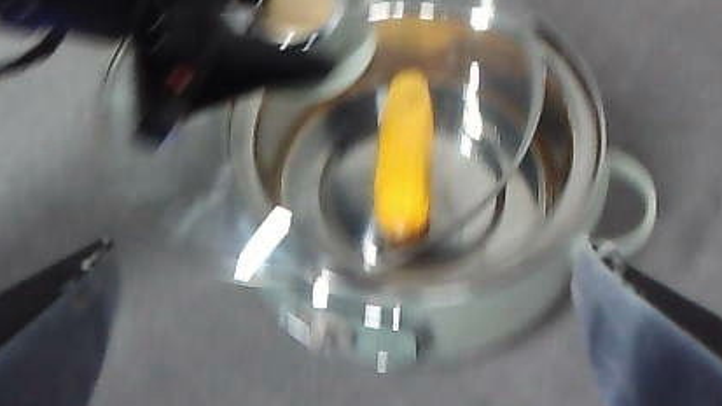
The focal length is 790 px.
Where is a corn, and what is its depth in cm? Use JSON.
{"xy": [404, 158], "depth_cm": 53.0}
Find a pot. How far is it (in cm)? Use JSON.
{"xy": [488, 296], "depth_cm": 42.8}
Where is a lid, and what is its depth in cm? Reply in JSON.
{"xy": [488, 95], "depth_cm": 55.6}
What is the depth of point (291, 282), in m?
0.455
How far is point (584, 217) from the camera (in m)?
0.450
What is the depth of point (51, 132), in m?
0.662
